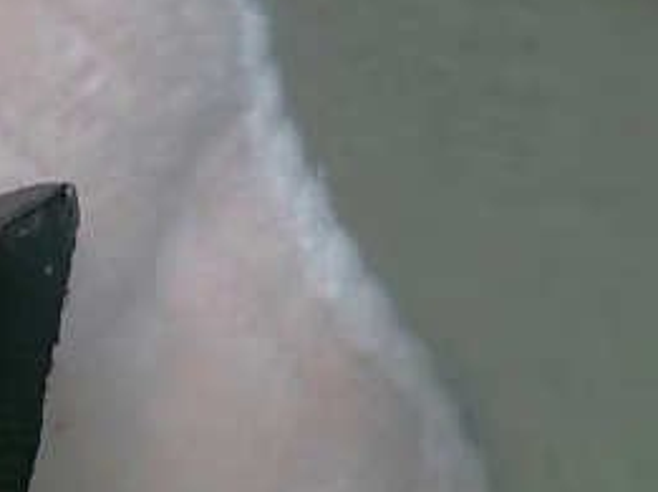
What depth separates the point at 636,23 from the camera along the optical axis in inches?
11.24

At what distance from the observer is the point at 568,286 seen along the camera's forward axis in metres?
0.20

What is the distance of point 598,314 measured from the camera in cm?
20.1

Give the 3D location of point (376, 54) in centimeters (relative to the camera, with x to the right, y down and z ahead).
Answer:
(1.2, -4.8, 24.2)

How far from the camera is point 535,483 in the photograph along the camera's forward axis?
0.553ft

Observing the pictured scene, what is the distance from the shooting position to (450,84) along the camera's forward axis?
0.796 feet

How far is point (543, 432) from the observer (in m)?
0.18

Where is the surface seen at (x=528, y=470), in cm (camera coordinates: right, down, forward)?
(3.3, 3.7, 17.0)

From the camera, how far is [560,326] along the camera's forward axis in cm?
19.6

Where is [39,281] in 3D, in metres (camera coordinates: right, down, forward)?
(-0.027, 0.003, 0.095)

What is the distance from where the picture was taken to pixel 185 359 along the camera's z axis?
15.5 cm

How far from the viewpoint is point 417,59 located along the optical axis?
0.25m
